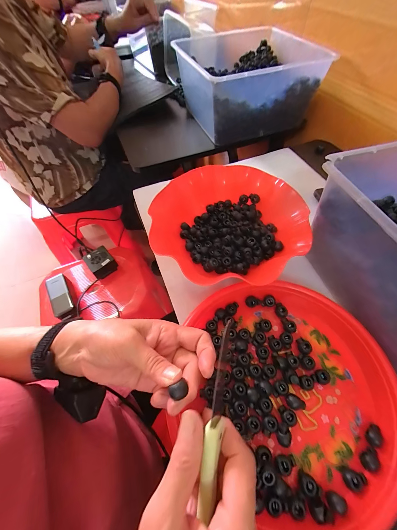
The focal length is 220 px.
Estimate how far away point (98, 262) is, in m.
0.670
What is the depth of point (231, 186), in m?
0.319
